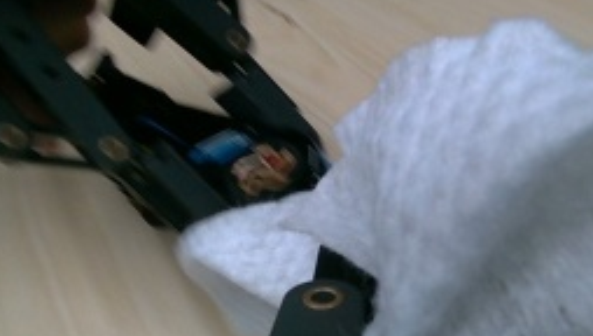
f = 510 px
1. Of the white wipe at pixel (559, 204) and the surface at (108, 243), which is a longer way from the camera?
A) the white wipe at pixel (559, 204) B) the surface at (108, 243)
B
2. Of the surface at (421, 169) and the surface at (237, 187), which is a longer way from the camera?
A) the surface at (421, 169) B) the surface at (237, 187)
B
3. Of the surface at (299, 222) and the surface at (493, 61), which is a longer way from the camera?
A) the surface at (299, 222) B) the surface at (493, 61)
A
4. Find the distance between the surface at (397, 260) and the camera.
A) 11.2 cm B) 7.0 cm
B
